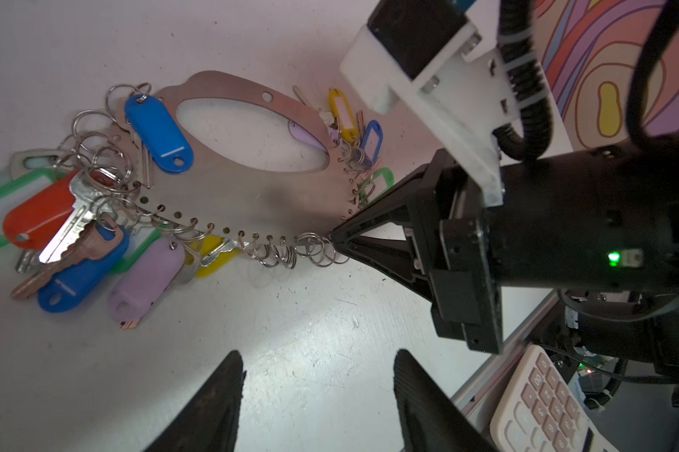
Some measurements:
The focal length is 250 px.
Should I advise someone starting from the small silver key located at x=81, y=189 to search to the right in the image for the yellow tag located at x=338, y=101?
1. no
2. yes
2
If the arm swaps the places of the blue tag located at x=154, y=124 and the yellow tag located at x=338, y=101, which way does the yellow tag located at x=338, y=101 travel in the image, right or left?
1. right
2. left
2
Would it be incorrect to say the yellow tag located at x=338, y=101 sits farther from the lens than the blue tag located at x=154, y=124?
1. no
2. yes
1
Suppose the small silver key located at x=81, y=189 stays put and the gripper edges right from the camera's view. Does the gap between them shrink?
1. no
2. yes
1
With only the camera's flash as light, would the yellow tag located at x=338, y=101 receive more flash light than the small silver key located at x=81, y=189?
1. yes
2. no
2
